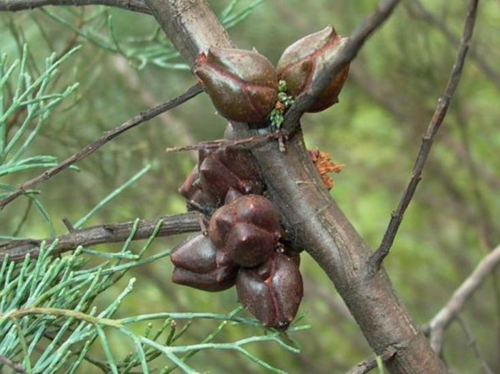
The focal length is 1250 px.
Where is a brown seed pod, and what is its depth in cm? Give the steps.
Pixel: (313, 65)
Endpoints: (308, 110), (317, 31)
Span in the image = sqrt((317 - 308)**2 + (110 - 31)**2) = 80 px
Actual span ~ 2.1 cm
Distance = focal length * actual span / span in the image = 1250 * 2.1 / 80 = 32.8 cm
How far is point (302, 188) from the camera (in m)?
0.330
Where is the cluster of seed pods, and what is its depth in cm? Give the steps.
Pixel: (240, 181)
Endpoints: (240, 300), (268, 60)
Span in the image = sqrt((268 - 240)**2 + (300 - 60)**2) = 242 px
Actual span ~ 6.4 cm
Distance = focal length * actual span / span in the image = 1250 * 6.4 / 242 = 33.1 cm
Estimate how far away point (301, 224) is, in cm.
33.1
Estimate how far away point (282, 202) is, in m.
0.333
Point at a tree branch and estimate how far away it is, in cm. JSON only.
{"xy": [83, 152], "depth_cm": 34.3}
